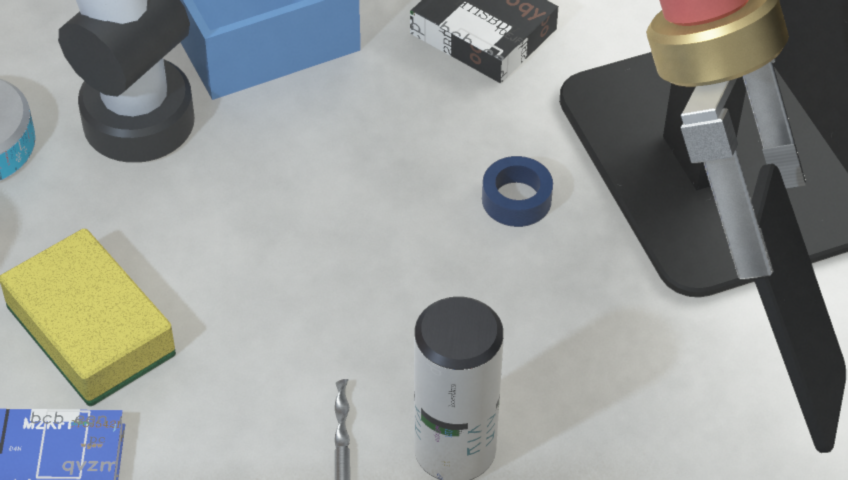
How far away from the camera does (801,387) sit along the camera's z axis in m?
1.049

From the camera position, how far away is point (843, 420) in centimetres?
125.1

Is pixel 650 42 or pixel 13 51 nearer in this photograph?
pixel 650 42

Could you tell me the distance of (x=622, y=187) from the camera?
1361mm

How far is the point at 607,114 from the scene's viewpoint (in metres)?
1.405

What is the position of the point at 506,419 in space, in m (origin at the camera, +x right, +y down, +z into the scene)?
(0.054, 0.117, 1.249)

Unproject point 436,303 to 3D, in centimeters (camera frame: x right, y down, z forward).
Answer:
(0.7, 3.8, 114.1)

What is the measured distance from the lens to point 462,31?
1.434m

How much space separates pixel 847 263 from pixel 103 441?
524mm

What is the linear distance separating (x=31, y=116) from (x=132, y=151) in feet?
0.265

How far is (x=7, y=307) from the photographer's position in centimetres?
130.0

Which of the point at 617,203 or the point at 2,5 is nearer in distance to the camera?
the point at 617,203

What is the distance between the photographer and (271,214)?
1356 mm

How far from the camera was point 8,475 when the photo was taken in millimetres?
1201

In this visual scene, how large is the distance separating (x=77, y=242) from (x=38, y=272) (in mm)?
35

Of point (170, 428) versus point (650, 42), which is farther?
point (170, 428)

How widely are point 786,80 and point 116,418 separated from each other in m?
0.482
